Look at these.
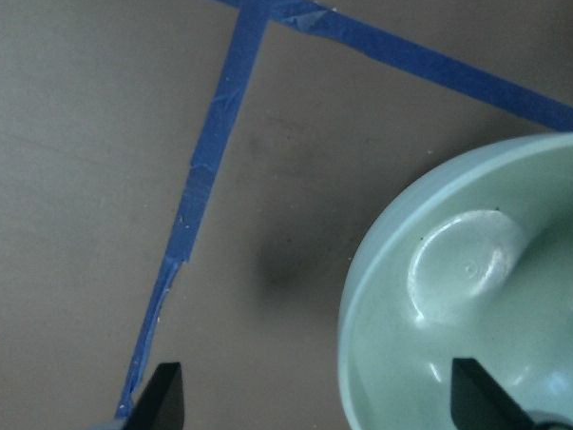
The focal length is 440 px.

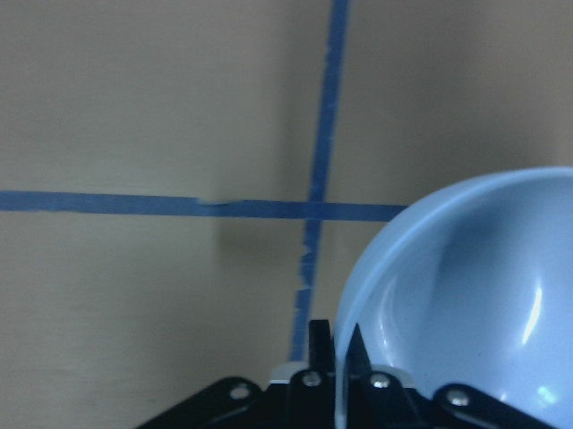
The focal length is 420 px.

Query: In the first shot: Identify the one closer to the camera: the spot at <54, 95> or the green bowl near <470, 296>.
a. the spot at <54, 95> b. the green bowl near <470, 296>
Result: a
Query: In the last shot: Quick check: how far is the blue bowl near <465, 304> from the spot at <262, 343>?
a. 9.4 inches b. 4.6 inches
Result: b
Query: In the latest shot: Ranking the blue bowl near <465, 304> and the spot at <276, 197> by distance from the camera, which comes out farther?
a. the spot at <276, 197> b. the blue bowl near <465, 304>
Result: a
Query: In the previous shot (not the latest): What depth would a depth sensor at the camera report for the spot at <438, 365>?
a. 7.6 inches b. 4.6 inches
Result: a
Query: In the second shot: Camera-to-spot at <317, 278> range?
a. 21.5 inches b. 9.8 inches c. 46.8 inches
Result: b
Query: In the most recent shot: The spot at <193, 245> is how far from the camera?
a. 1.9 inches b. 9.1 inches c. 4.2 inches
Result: b
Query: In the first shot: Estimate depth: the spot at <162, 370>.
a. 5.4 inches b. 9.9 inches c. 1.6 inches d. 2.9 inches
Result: a
